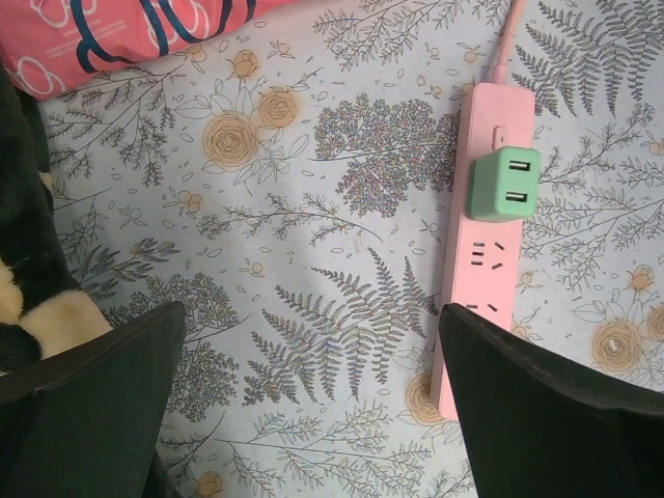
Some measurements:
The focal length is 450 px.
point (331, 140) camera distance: 32 cm
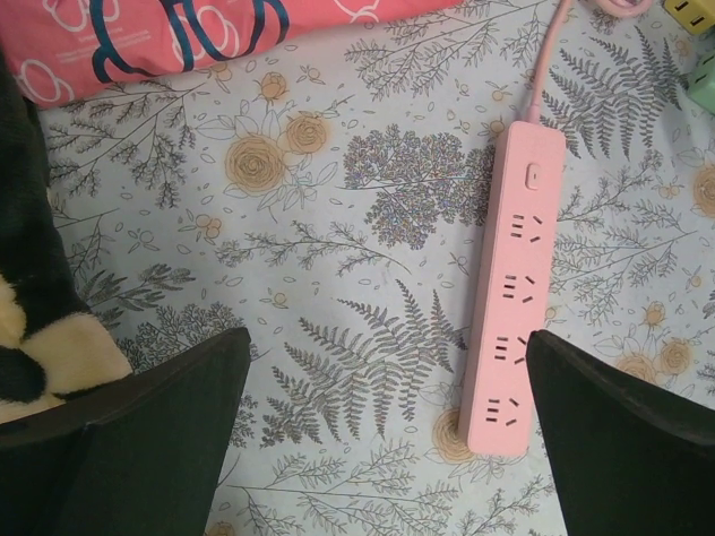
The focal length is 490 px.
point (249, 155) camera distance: 34 cm
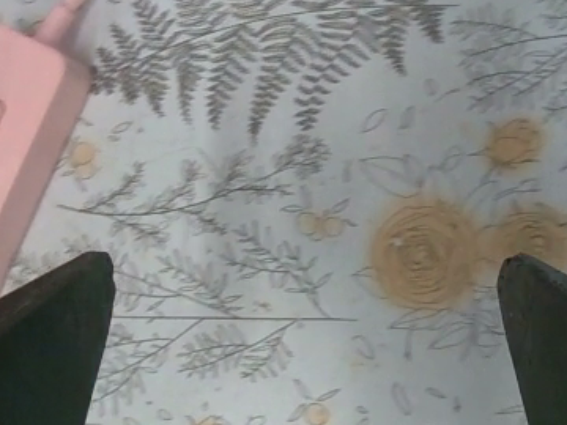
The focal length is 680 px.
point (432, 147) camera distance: 27 cm
